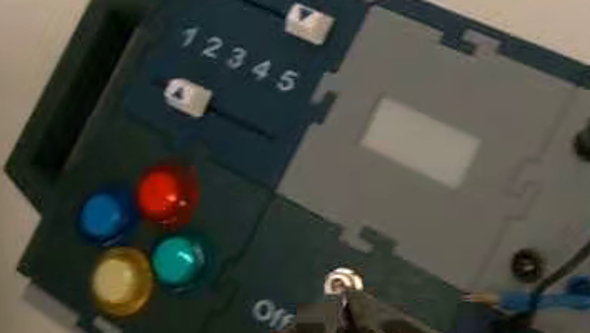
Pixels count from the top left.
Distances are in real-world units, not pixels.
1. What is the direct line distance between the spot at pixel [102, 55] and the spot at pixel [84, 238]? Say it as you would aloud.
ten centimetres
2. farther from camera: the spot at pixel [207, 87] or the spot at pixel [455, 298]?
the spot at pixel [207, 87]
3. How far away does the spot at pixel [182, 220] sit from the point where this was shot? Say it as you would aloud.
thirty-four centimetres
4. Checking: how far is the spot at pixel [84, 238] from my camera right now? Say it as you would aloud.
thirty-six centimetres
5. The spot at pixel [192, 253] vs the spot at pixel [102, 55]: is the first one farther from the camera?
no
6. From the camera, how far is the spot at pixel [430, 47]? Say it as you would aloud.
thirty-two centimetres
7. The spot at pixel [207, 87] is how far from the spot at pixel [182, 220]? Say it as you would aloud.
seven centimetres
